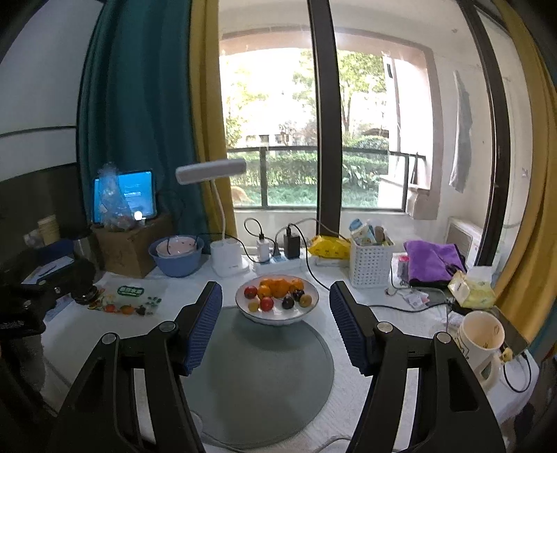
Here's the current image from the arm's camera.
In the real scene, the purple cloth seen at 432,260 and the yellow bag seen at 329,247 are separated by 31 centimeters, point to point.
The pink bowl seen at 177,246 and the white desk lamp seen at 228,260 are 17 centimeters apart.
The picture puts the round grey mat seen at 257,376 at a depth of 28 centimeters.
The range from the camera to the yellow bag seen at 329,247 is 61 centimeters.
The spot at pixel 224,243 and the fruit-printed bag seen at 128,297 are 32 centimeters apart.
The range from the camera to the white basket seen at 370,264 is 47 centimeters.
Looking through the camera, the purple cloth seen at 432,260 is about 47 centimeters away.
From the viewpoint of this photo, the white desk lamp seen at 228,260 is 61 centimeters away.
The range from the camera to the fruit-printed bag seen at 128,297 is 44 centimeters.
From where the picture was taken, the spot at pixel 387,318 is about 38 centimeters away.
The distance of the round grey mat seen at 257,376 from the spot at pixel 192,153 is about 55 centimeters.
